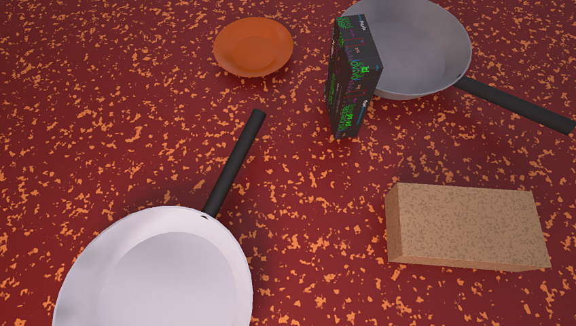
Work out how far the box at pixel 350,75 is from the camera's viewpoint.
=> 36.5 cm
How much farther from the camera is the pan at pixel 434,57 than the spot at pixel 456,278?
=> 15.8 cm
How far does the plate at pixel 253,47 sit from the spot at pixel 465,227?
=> 47.1 cm
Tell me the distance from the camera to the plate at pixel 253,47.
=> 59.3 cm
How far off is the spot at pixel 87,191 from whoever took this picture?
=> 47.9 cm
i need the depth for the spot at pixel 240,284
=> 40.0 cm
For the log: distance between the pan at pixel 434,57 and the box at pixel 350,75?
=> 30.6 cm
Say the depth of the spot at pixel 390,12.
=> 60.7 cm
